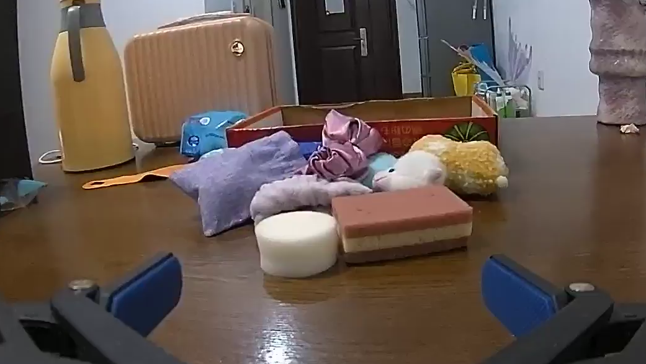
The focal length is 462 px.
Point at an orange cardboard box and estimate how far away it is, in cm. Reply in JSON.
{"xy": [432, 126], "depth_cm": 50.2}
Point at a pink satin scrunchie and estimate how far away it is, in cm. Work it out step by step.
Pixel: (345, 145)
Endpoints: (321, 140), (369, 160)
Size in the image = sqrt((369 - 321)^2 + (160 - 140)^2) = 52 px
Actual size: about 5.2 cm
Depth = focal length * actual size / size in the image = 462 * 5.2 / 52 = 46.2 cm
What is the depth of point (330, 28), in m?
5.178
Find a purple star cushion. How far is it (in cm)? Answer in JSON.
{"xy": [240, 183], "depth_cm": 44.2}
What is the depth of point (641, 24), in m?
0.681
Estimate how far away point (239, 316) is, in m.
0.273
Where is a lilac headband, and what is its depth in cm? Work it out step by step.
Pixel: (298, 195)
Endpoints: (251, 204), (359, 182)
Size in the image = sqrt((359 - 251)^2 + (204 - 182)^2) = 110 px
Actual size: about 9.7 cm
Depth = focal length * actual size / size in the image = 462 * 9.7 / 110 = 40.7 cm
